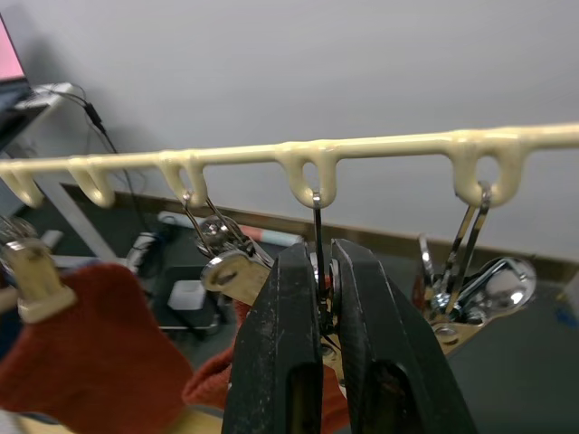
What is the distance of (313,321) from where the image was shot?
2.60 inches

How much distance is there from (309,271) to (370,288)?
14mm

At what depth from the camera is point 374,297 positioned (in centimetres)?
7.2

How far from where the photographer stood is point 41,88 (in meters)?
0.951

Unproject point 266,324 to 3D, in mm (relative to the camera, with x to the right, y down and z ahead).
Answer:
(-4, 21, 67)

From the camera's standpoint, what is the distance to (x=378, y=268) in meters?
0.081

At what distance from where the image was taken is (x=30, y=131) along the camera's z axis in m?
0.859

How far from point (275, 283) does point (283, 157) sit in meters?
0.038

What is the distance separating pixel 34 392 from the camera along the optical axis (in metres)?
0.193

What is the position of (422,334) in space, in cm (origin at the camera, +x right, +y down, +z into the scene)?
(2.5, 2.3, 6.6)

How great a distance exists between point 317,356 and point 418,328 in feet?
0.069

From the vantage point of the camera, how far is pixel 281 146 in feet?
0.321

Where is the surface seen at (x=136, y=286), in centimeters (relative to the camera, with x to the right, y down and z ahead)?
(-10.3, 4.8, 23.5)

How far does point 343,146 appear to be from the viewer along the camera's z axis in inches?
3.77

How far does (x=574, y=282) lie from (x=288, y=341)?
3.951 ft

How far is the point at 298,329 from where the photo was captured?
64mm

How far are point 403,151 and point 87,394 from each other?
0.238 meters
